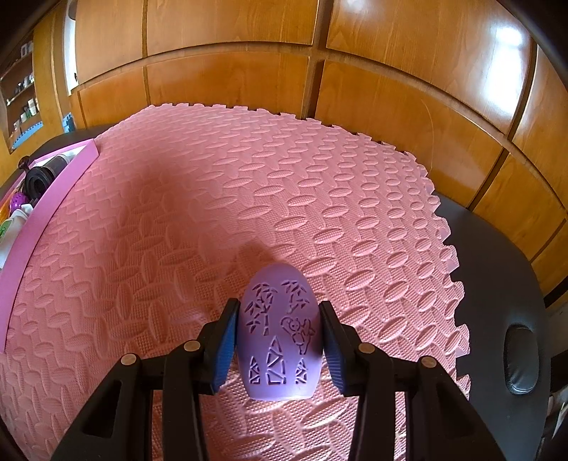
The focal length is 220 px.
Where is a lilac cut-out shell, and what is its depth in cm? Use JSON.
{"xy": [278, 334], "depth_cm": 9.3}
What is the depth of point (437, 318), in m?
0.131
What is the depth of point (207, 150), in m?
0.230
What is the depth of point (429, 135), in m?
0.272
